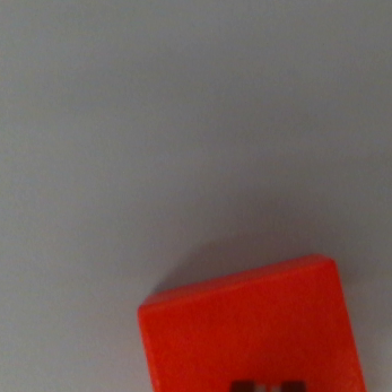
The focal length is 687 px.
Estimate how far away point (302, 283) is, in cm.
14.8
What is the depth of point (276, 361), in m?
0.15
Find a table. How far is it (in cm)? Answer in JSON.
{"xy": [266, 61], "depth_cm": 17.0}
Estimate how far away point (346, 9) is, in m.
0.17
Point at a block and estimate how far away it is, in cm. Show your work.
Location: (254, 349)
Edge pixels: (151, 386), (354, 341)
Apparent span = √((354 − 151)² + (386 − 341)²) = 208 px
True span ≈ 4.4 cm
Distance = focal length × true span / apparent span = 687 × 4.4 / 208 = 14.5 cm
